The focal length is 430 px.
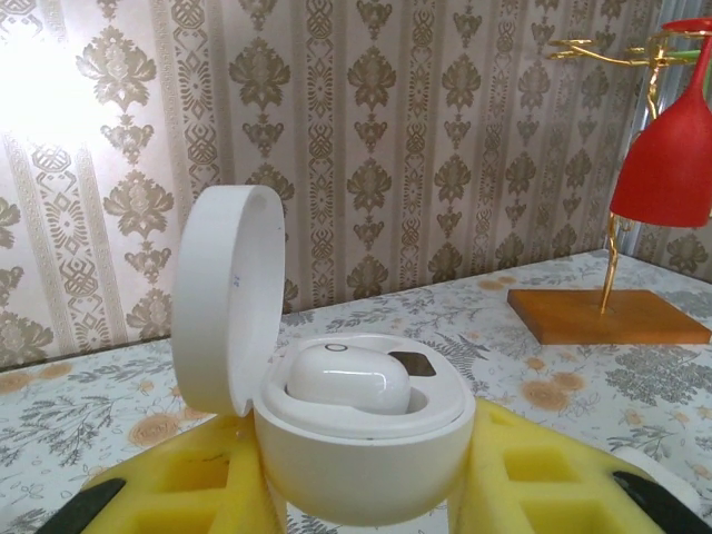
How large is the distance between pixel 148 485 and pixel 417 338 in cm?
48.0

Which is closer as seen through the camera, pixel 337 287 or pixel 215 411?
pixel 215 411

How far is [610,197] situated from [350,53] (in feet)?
1.989

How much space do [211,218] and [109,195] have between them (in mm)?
465

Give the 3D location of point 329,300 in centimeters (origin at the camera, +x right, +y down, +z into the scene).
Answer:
(-4.3, 4.7, 62.1)

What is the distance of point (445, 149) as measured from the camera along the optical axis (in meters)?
0.626

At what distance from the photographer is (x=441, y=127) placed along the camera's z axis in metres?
0.610

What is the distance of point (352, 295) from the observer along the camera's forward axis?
2.089 ft

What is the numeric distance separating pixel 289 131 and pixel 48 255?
29.1cm

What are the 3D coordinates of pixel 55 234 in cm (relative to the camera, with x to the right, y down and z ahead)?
(-31.4, -3.5, 44.2)

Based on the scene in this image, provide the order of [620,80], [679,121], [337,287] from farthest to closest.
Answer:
[620,80]
[337,287]
[679,121]

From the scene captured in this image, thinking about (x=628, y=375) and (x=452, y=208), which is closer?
(x=628, y=375)

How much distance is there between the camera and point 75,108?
41.6 centimetres

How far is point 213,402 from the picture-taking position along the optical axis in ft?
0.214

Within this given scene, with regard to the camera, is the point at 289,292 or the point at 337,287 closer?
the point at 289,292

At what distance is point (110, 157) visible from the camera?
1.452 feet

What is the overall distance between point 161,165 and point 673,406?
0.577 m

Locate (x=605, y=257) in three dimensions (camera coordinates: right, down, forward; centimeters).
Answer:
(46.1, -1.9, 80.7)

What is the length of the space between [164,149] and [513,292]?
483 millimetres

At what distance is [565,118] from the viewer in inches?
28.12

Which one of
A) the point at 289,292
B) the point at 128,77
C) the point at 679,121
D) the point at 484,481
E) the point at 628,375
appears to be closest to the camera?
the point at 484,481

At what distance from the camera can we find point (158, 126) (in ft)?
1.485

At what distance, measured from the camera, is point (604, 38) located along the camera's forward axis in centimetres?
69.3
